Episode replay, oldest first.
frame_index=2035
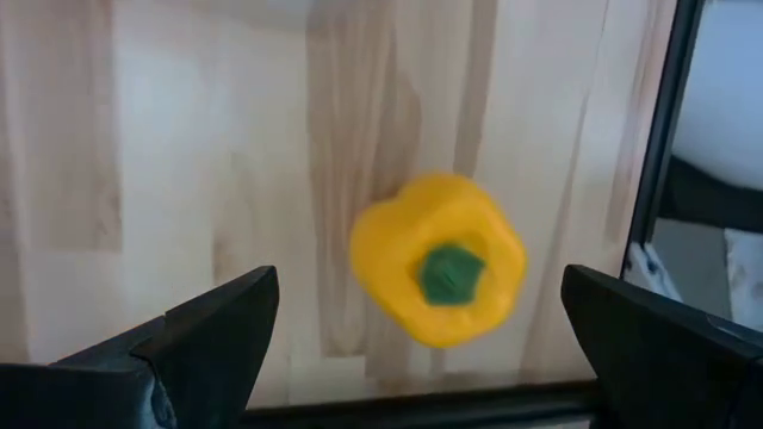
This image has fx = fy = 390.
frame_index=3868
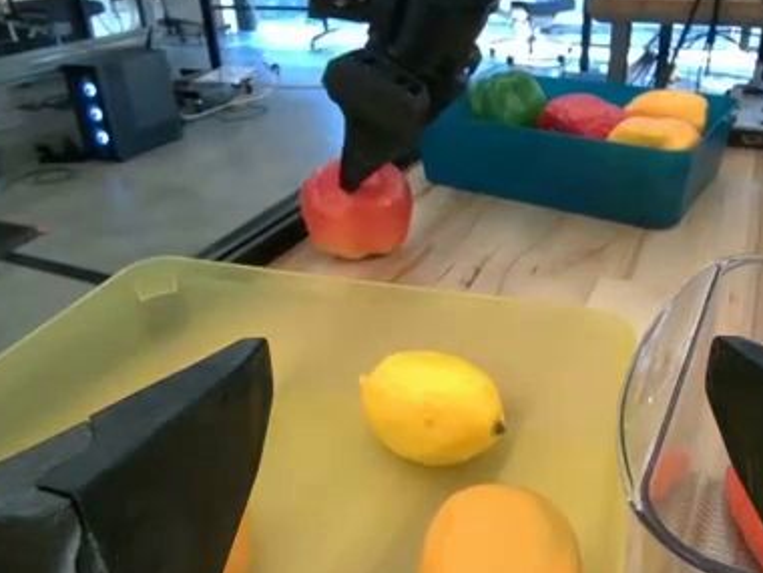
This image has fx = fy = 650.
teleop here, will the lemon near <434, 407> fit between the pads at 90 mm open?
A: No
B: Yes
B
